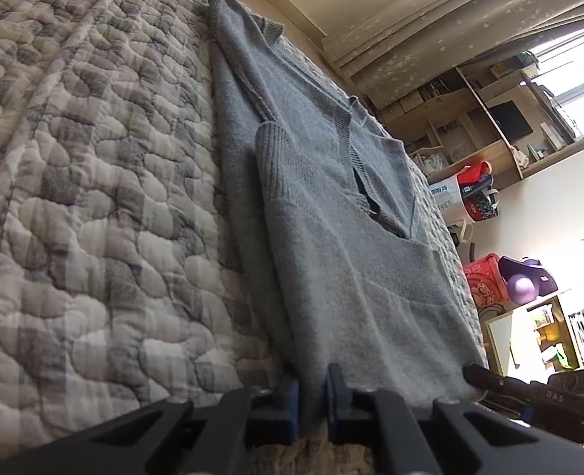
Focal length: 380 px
depth of the point at (480, 88) 8 feet.
Kindly provide the distance between the point at (272, 208) and the point at (468, 85). 9 feet.
Could you figure out which of the point at (213, 147) and the point at (468, 85) is farther away? The point at (468, 85).
Does the point at (460, 154) appear closer to the camera than the point at (272, 208) in this picture? Nope.
From where this photo was taken, how far away is the point at (502, 7)? 6 feet.
